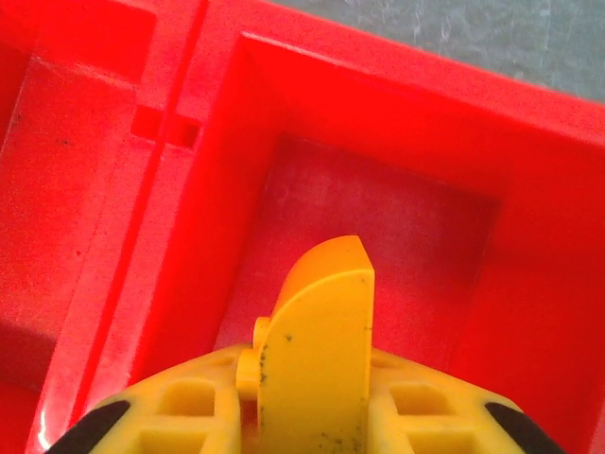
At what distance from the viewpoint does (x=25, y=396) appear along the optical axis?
0.529 feet

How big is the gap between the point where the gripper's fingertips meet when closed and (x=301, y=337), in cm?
3.3

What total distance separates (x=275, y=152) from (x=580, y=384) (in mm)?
127

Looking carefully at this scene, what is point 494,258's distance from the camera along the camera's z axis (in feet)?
0.48

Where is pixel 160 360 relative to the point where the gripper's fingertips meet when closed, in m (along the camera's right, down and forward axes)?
(-0.039, 0.001, 0.005)

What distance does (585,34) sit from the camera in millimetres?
157

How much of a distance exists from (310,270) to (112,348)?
51mm

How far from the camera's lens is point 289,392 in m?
0.07

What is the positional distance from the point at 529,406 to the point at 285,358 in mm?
88

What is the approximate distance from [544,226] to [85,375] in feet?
0.45

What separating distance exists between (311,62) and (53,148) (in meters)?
0.14

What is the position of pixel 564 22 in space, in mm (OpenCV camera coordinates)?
(111, -86, 157)

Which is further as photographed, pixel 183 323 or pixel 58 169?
pixel 58 169

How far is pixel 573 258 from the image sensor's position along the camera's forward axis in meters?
0.10

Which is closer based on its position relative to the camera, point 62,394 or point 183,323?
point 62,394

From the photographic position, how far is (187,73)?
85mm

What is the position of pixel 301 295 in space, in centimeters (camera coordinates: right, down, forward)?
(-0.1, 1.2, 6.4)

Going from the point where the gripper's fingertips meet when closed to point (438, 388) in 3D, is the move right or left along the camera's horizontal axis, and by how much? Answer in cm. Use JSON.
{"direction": "right", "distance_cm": 2.4}

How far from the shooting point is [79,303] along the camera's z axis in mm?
85

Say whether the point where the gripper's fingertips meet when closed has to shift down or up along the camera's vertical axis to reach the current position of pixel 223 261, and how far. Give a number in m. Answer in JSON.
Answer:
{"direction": "up", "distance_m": 0.022}

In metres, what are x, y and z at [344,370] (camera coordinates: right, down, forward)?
(0.007, 0.026, 0.064)

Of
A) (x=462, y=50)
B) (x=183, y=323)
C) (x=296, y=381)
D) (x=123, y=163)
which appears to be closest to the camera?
(x=296, y=381)

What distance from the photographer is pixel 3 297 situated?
166 millimetres

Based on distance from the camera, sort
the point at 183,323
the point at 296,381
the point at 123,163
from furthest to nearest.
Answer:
1. the point at 183,323
2. the point at 123,163
3. the point at 296,381

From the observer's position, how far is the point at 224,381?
0.233 ft

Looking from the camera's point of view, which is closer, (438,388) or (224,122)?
(438,388)

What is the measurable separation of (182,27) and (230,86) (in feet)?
0.06
